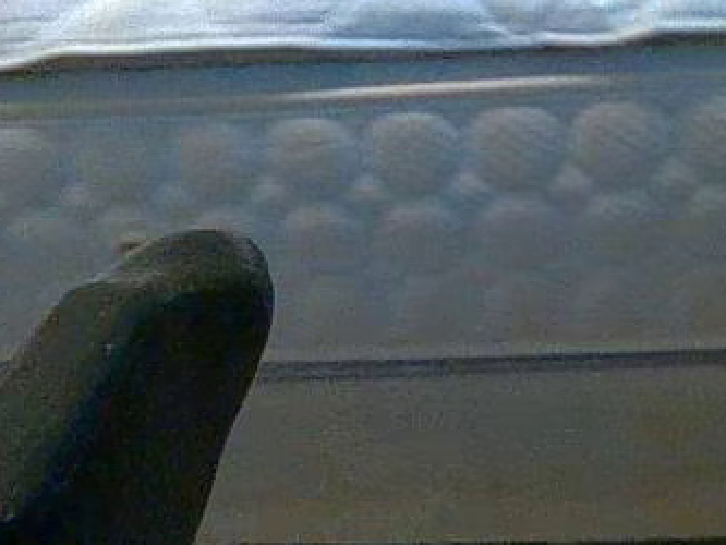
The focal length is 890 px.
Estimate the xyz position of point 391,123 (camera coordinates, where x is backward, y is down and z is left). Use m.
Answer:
(-0.546, -0.092, -0.018)

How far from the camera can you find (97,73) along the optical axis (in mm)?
560

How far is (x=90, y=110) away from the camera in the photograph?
0.573 m

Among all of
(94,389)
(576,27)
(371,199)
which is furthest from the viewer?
(371,199)

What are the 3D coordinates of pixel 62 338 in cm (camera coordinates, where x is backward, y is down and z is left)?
(-7.7, 0.5, 2.4)

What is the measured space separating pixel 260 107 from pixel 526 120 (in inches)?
6.45

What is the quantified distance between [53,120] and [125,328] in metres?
0.544

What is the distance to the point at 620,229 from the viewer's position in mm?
558

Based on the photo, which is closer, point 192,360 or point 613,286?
point 192,360

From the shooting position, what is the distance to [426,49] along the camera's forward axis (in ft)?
1.724

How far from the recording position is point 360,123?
1.804 feet

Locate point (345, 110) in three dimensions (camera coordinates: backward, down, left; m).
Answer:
(-0.547, -0.100, 0.010)

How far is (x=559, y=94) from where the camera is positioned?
0.520m

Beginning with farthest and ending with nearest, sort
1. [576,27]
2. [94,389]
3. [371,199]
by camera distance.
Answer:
[371,199] > [576,27] > [94,389]

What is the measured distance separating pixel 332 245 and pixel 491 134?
0.438 feet

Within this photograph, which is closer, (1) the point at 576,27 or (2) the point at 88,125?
(1) the point at 576,27

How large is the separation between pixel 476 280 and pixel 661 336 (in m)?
0.136

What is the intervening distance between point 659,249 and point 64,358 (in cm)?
53.4

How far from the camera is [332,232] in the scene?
595mm

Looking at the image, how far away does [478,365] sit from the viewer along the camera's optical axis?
2.120 ft

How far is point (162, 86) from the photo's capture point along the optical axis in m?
0.558

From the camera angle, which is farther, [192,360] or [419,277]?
[419,277]
